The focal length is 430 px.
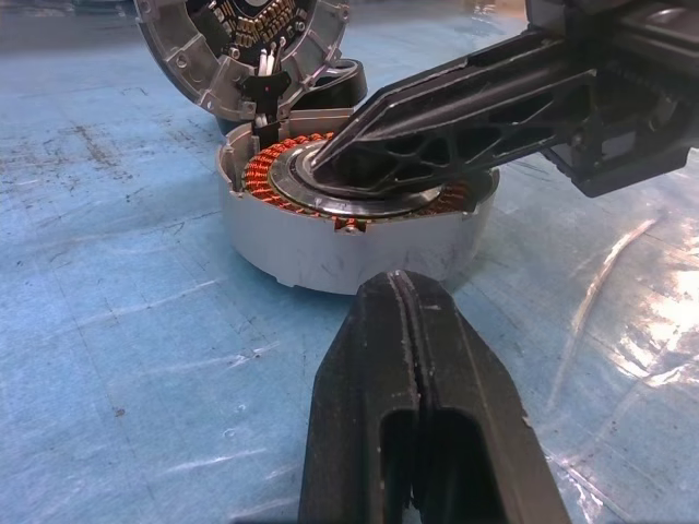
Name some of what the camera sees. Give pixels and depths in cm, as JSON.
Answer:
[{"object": "motor housing", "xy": [360, 223], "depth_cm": 12.4}, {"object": "lid", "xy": [235, 49], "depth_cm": 14.8}]

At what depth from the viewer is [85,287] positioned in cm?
13.3

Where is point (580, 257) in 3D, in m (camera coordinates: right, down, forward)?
(0.091, -0.003, 0.168)

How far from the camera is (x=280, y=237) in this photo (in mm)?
123

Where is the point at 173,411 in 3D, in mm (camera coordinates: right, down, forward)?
(-42, 35, 102)

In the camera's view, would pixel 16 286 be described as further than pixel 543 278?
No

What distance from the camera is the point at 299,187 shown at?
0.138 metres

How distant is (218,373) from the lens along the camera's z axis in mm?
111

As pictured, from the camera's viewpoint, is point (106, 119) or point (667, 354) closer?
point (667, 354)

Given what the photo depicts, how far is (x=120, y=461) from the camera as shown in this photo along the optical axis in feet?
0.300

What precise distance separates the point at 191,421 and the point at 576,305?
125 mm

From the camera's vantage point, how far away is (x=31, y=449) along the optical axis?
0.092 metres

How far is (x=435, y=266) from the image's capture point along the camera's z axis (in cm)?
12.5

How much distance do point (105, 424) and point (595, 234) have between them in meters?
0.188

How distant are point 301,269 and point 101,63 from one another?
313 mm

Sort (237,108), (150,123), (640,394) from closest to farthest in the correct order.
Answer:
(640,394) → (237,108) → (150,123)

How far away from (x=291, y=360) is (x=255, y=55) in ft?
0.366

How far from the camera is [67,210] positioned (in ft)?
0.553
